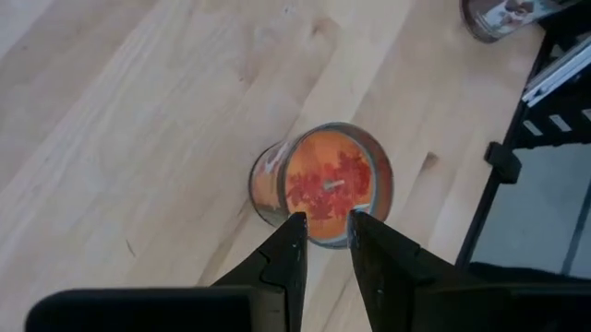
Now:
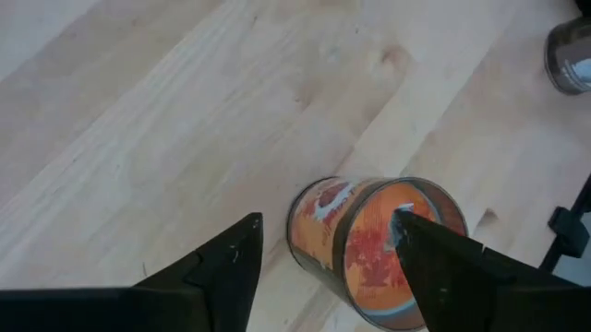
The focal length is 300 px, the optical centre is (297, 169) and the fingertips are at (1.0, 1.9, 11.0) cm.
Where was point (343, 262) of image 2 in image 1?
[285, 200]
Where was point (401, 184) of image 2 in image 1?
[330, 131]
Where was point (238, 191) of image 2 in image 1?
[200, 166]
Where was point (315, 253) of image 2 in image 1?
[268, 201]
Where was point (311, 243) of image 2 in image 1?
[264, 195]
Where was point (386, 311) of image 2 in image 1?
[334, 238]
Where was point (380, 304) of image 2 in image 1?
[328, 234]
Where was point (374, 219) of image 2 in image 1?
[312, 164]
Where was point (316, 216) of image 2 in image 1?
[265, 172]
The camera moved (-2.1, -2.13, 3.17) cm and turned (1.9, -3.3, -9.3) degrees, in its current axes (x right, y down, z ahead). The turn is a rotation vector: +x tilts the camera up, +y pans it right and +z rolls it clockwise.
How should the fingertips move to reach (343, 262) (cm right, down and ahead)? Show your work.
Match in image 1: (285, 200)
Lens distortion: small
Corrected for the turn = (285, 200) rotated by (-1.9, 3.3, 9.3) degrees = (297, 209)
Shift in y = 209 − 262 = -53 px
Pixels from centre = 209 − 169 = 40 px
Depth = (focal length × move down − pixels from centre × move ahead) / shift = (300 × (-2.13) − 40 × 3.17) / (-53) = (-639 − 126.8) / (-53) = -765.8 / (-53) = 14.4 cm
Right of the camera = (x − centre x) × depth / focal length = (343 − 297) × 14.4 / 300 = 2.2 cm
Down from the camera = (y − centre y) × depth / focal length = (262 − 169) × 14.4 / 300 = 4.5 cm
From the fingertips = (right, down, depth) − fingertips = (2.2, 4.5, 14.4) − (1.0, 1.9, 11.0) = (1.2, 2.6, 3.4) cm
Would closing now pinch that exact spot? no
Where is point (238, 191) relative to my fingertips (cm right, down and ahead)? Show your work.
Match in image 1: (200, 166)
Lens distortion: small
Corrected for the turn = (200, 166) rotated by (-1.9, 3.3, 9.3) degrees = (220, 162)
Shift in y = 162 − 191 = -29 px
Pixels from centre = 162 − 169 = -7 px
Depth = (focal length × move down − pixels from centre × move ahead) / shift = (300 × (-2.13) − (-7) × 3.17) / (-29) = (-639 − (-22.19)) / (-29) = -616.81 / (-29) = 21.3 cm
Right of the camera = (x − centre x) × depth / focal length = (238 − 297) × 21.3 / 300 = -4.2 cm
Down from the camera = (y − centre y) × depth / focal length = (191 − 169) × 21.3 / 300 = 1.6 cm
From the fingertips = (right, down, depth) − fingertips = (-4.2, 1.6, 21.3) − (1.0, 1.9, 11.0) = (-5.2, -0.3, 10.3) cm
Would closing now pinch that exact spot? no
